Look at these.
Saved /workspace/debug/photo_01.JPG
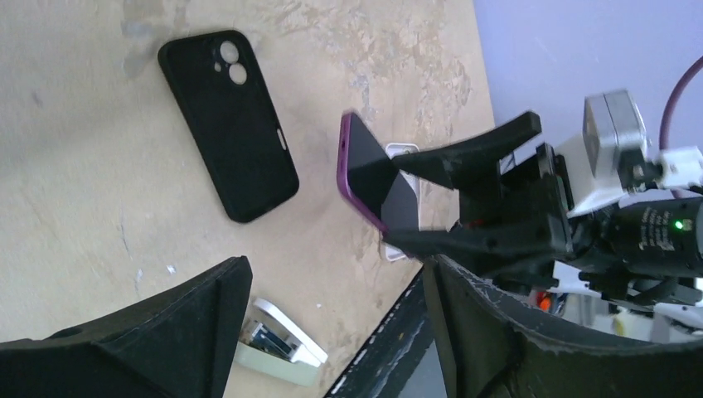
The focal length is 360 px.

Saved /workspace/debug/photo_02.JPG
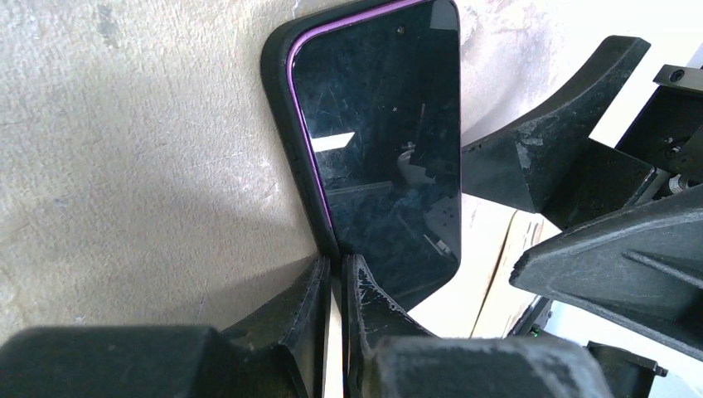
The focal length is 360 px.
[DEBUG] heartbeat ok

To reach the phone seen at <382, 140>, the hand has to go right.
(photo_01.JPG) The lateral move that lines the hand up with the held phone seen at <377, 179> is 0.023 m right.
